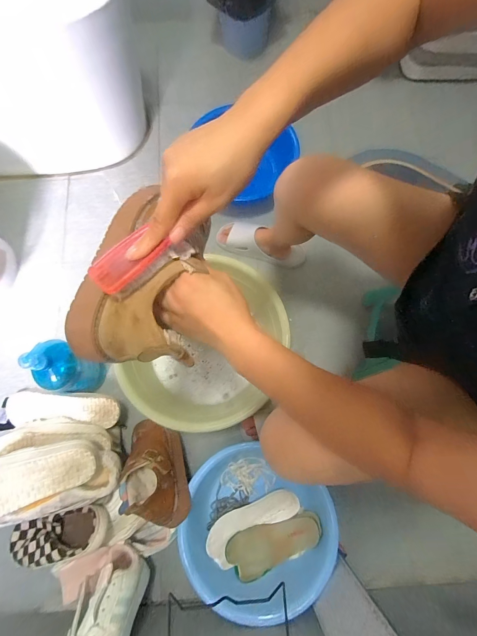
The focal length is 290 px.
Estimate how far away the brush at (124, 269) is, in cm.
28.5
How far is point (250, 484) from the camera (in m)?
0.62
